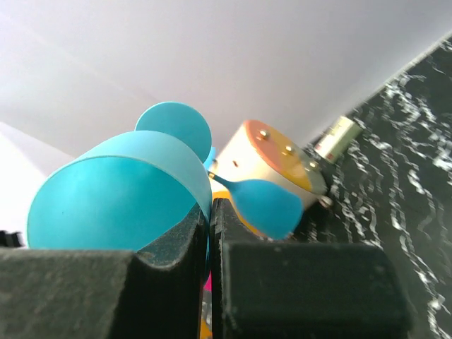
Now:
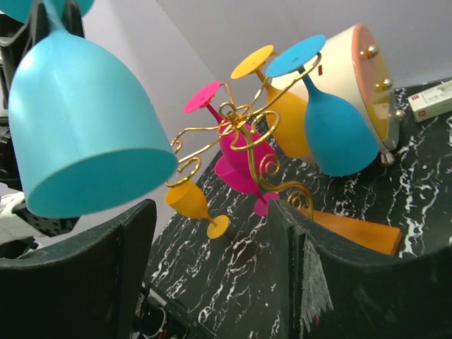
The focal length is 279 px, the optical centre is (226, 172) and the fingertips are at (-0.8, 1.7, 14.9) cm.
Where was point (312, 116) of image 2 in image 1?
[236, 202]
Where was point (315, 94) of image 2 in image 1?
[230, 186]
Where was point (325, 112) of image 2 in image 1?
[242, 195]
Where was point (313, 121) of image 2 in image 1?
[239, 206]
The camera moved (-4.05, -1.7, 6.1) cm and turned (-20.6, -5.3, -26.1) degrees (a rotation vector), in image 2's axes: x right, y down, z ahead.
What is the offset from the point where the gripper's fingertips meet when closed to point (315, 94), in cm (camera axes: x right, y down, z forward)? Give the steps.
Same point in image 1: (230, 186)
Lens distortion: small
Without the rotation = (230, 186) rotated by (20.6, 5.3, 26.1) degrees = (273, 93)
Shift in x = 273 - 315 = -42 px
Pixels from centre = 273 - 226 = 47 px
Depth = (focal length * move right - pixels from centre * move ahead) / shift = (279 * (-4.05) - 47 * 6.1) / (-42) = (-1129.95 - 286.7) / (-42) = -1416.65 / (-42) = 33.7 cm
Right of the camera = (x - centre x) * depth / focal length = (315 - 226) * 33.7 / 279 = 10.8 cm
Down from the camera = (y - centre y) * depth / focal length = (94 - 172) * 33.7 / 279 = -9.4 cm
From the fingertips = (right, down, depth) - fingertips = (10.8, -9.4, 33.7) - (-0.8, 1.7, 14.9) = (11.6, -11.1, 18.8) cm
If I closed now, would that point be between the fingertips? no
